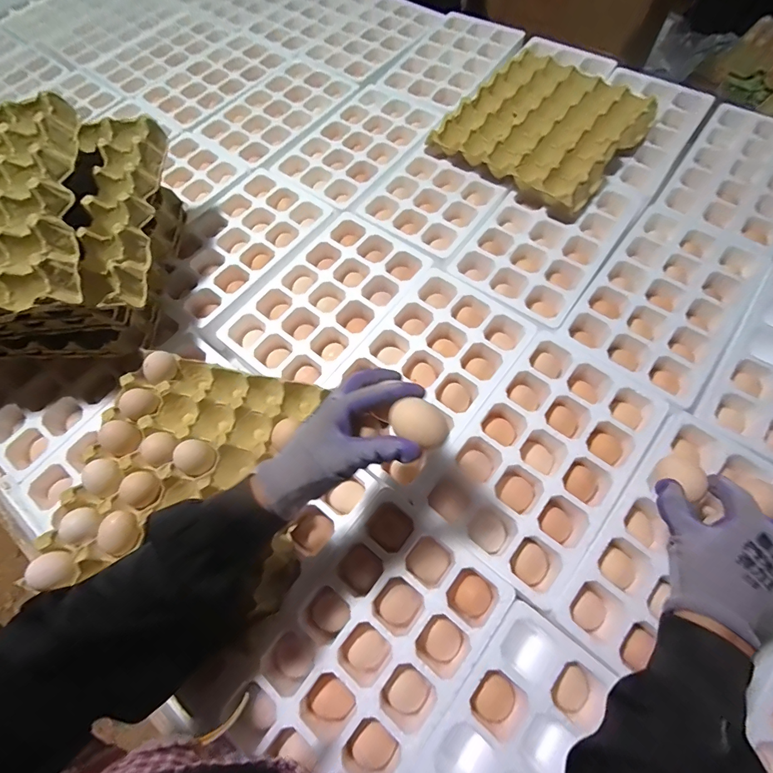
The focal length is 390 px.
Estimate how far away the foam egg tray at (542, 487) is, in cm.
49.0
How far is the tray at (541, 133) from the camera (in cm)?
66.8
